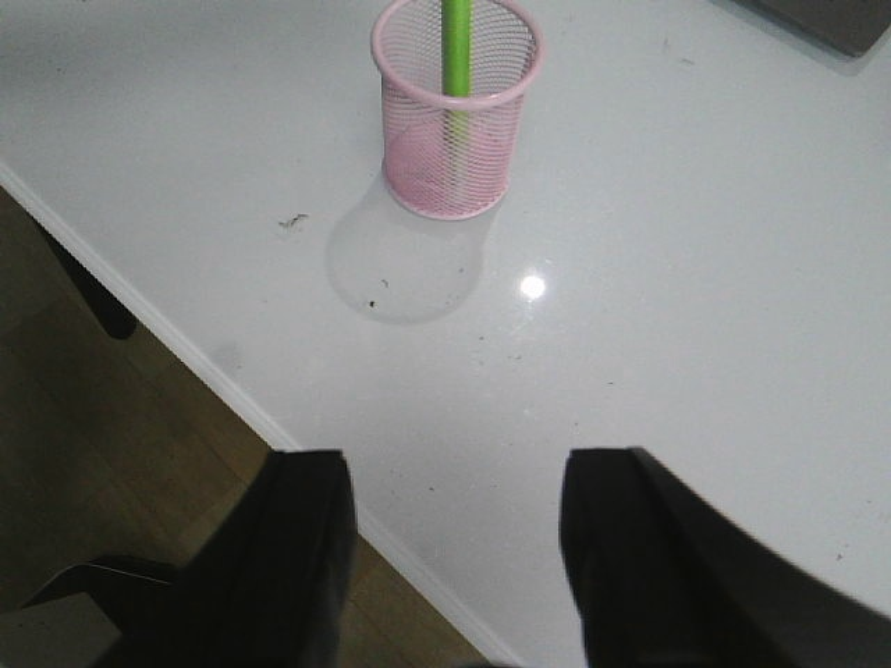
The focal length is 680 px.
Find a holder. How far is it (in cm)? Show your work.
Pixel: (416, 152)
Endpoints: (382, 110), (521, 110)
Size in the image = 521 − 382 = 139 px
Real size ≈ 7.4 cm
Depth = focal length × real size ÷ size in the image = 680 × 7.4 ÷ 139 = 36.2 cm
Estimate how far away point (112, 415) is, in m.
1.191
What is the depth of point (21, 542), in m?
1.084
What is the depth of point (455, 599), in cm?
31.8
